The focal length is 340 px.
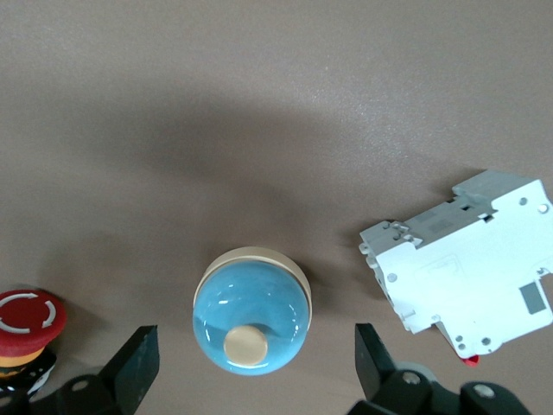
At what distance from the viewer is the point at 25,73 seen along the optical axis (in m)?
0.162

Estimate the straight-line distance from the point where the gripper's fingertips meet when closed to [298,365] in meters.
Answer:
0.050

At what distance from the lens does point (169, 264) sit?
18.3 cm

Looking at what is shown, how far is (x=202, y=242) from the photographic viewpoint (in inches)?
7.08

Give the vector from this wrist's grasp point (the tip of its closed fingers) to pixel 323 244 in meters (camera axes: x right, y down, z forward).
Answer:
(0.035, -0.041, 0.014)

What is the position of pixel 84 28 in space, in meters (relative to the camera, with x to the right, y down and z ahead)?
(-0.092, -0.085, 0.157)

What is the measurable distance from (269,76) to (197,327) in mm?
125

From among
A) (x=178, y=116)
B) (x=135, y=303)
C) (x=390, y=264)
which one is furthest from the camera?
(x=135, y=303)

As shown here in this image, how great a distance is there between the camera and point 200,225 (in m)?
0.178

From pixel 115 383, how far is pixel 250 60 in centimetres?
14.3

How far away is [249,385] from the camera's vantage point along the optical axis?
0.655 ft

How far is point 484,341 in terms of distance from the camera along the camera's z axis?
5.91 inches

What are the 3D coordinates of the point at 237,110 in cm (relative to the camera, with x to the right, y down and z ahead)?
(-2.0, -4.8, 16.3)

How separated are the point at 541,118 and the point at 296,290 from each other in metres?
0.144

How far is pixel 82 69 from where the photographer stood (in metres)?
0.161

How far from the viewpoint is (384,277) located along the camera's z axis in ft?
0.476

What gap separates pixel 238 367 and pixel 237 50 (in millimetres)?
149

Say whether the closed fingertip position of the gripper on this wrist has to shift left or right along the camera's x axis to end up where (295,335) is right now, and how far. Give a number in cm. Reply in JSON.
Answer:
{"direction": "right", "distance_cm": 1.9}

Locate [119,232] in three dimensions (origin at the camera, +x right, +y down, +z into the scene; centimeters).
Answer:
(-8.6, 1.3, 18.0)

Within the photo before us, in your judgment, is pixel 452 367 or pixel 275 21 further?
pixel 452 367

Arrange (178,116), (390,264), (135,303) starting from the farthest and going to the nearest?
(135,303), (178,116), (390,264)

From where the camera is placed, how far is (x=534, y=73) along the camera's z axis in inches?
6.10

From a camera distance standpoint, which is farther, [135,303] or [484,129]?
[135,303]

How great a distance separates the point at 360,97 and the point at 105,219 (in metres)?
0.146

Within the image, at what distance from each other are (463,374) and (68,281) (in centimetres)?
23.4

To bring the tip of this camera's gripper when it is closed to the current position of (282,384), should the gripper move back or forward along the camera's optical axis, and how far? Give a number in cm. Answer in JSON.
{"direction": "forward", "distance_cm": 3.5}

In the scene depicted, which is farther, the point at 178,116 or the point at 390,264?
the point at 178,116
